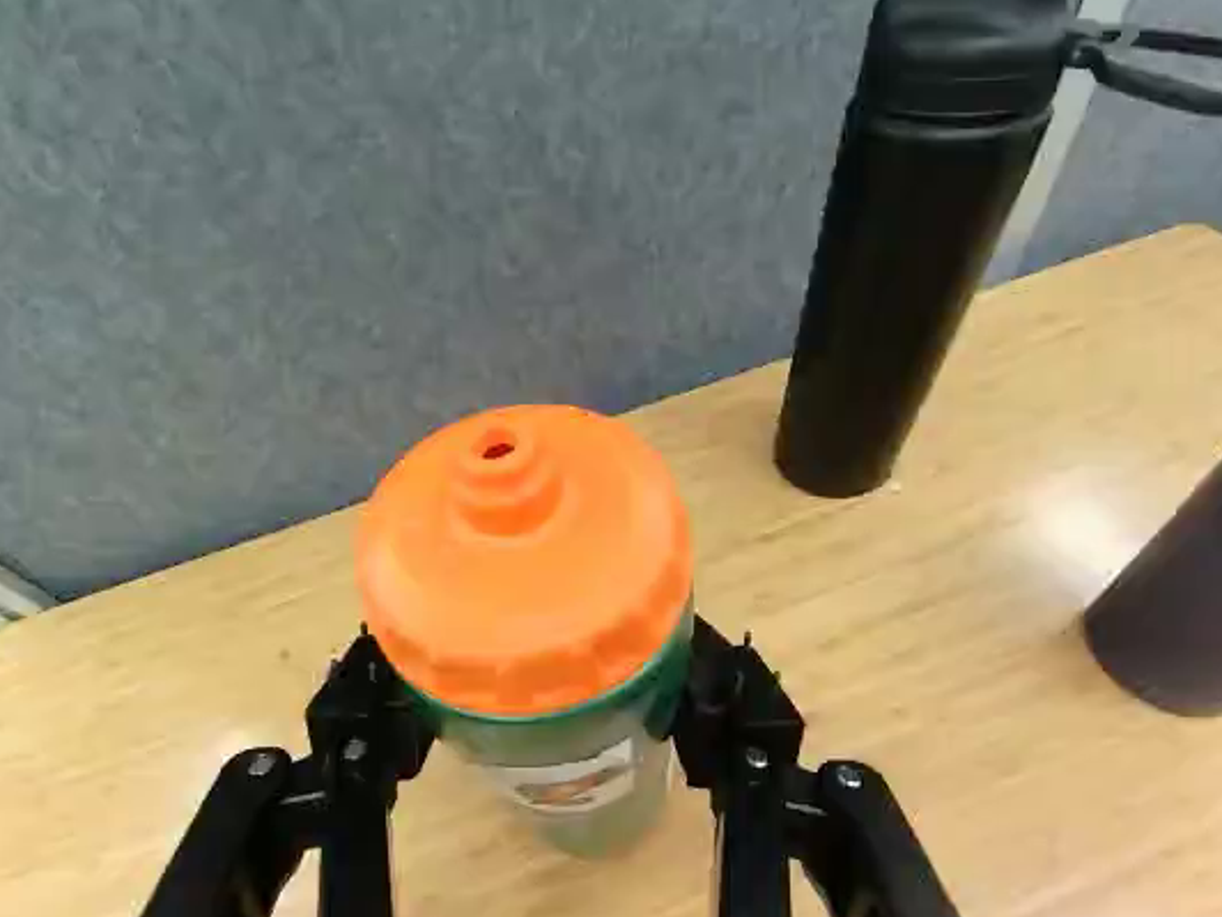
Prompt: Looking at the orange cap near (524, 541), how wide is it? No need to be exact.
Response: about 6 cm

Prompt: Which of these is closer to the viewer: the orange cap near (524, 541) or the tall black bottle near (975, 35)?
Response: the orange cap

